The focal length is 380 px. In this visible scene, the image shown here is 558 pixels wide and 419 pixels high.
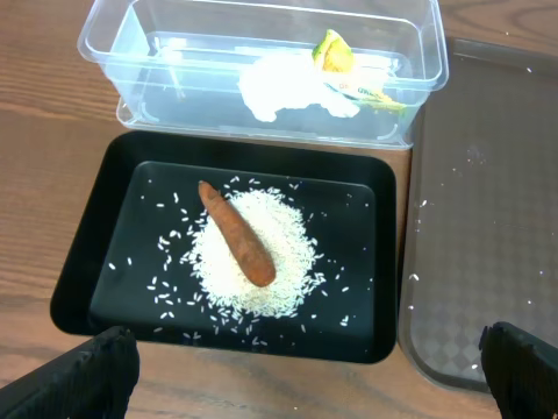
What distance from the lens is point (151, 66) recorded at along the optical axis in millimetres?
339

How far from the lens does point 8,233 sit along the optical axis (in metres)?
0.376

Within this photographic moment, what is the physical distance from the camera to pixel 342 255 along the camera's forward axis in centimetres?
35.7

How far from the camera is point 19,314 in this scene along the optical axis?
343 millimetres

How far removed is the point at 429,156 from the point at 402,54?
0.399 feet

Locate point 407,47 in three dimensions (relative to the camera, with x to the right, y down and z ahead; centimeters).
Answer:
(14.2, -17.9, 40.6)

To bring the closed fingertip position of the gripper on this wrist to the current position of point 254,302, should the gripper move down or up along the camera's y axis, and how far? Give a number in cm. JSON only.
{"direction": "down", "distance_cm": 4.8}

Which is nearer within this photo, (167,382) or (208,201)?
(167,382)

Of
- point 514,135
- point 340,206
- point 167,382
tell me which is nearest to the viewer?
point 167,382

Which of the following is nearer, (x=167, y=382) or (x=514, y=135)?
(x=167, y=382)

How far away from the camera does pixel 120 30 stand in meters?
0.381

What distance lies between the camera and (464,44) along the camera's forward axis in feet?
1.541

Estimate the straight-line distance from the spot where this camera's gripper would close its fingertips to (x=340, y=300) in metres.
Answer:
0.253

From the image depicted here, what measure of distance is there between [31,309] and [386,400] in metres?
0.316

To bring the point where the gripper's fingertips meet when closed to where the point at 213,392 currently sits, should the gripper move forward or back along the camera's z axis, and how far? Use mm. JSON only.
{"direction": "forward", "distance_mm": 216}

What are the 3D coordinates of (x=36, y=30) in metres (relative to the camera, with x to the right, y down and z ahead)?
(-0.302, -0.223, 0.492)

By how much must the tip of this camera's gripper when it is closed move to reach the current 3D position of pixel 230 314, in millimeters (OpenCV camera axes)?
(-48, 58, 239)

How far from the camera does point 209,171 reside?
15.54 inches

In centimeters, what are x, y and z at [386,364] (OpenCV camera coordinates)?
(9.2, 13.3, 31.7)

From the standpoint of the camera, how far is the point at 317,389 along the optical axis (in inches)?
12.22

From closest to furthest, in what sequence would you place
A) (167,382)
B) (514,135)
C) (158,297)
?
(167,382) < (158,297) < (514,135)

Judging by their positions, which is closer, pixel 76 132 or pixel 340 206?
pixel 340 206

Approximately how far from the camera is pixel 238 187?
15.23 inches

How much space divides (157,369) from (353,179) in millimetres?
250

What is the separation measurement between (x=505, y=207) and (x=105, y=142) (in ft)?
1.412

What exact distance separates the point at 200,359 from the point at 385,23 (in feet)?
1.250

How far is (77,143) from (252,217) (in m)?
0.210
